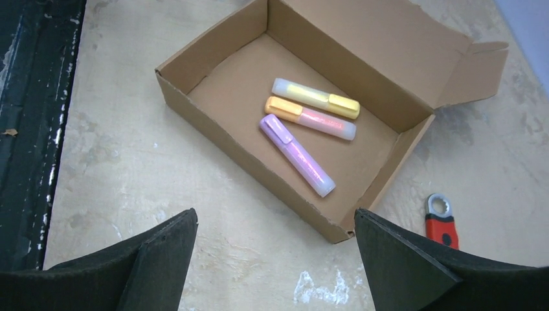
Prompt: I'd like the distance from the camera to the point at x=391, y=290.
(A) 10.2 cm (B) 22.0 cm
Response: A

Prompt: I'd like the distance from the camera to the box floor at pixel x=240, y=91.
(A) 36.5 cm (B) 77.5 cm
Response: A

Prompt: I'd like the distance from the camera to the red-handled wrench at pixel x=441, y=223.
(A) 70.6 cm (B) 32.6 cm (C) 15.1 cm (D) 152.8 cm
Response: B

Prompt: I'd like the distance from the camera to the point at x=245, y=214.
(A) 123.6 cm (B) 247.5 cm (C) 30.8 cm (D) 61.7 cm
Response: C

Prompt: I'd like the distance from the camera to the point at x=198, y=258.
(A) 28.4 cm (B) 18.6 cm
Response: A

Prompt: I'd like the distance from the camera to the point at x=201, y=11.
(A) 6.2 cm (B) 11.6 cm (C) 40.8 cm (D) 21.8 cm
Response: C

